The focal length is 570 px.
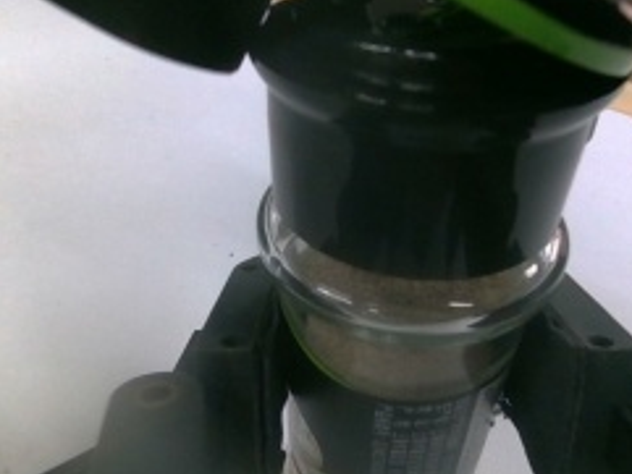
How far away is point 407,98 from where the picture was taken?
43mm

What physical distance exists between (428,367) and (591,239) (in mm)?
161

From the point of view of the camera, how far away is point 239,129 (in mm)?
258

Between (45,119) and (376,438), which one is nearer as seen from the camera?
(376,438)

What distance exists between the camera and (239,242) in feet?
0.639

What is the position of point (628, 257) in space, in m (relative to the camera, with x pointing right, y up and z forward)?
(0.107, -0.007, 0.189)

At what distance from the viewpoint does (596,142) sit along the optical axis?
0.251 metres

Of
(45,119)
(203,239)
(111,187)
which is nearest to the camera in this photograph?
(203,239)

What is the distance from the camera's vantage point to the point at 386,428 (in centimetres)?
6.7

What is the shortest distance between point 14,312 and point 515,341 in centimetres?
15.2

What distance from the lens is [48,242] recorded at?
195 millimetres

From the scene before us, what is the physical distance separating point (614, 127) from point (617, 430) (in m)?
0.235

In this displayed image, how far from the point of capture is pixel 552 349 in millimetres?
70

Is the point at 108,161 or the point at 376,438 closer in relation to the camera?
the point at 376,438

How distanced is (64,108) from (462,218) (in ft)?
0.867

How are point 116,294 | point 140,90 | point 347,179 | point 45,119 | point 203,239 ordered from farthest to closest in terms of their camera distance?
point 140,90 > point 45,119 > point 203,239 > point 116,294 > point 347,179

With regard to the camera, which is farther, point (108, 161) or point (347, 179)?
point (108, 161)

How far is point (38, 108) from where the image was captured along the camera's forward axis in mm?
272

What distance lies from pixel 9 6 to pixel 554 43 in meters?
0.429

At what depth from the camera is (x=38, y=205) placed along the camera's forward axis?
0.695 feet

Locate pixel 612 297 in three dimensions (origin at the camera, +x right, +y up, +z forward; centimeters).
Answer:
(9.4, -1.9, 17.4)

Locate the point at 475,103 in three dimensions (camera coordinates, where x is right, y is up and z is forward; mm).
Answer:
(12, 10, 43)
